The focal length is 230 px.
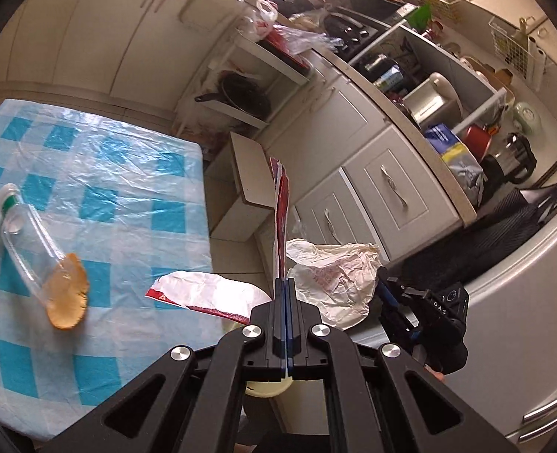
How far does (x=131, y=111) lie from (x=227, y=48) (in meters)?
0.579

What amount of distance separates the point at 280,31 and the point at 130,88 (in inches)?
28.09

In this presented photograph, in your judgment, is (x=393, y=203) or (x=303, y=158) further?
(x=303, y=158)

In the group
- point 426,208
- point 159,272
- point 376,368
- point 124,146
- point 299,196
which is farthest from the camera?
point 299,196

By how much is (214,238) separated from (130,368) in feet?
2.380

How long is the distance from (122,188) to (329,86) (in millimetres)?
798

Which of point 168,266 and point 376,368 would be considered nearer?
point 376,368

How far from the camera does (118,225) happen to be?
0.819ft

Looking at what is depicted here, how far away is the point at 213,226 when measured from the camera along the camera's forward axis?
0.907 m

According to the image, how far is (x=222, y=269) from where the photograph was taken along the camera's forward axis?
2.733 feet

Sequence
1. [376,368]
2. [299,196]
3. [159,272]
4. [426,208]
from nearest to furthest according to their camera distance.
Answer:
[376,368]
[159,272]
[426,208]
[299,196]

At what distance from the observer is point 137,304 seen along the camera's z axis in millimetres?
218

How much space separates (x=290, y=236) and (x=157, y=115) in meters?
0.890

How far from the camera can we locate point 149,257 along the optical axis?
0.261 metres

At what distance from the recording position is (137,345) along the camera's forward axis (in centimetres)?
19.1

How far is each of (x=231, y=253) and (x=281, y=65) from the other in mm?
769

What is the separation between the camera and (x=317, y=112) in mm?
785

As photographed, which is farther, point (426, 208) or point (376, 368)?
point (426, 208)

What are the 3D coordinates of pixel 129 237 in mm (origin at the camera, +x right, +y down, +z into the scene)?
(-196, 14, 254)

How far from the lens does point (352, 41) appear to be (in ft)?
2.738

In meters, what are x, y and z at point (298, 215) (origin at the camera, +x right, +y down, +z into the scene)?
(0.071, -0.040, 0.793)

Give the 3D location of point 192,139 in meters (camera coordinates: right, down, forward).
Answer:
(-0.376, -0.379, 0.895)

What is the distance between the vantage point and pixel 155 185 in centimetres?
32.3
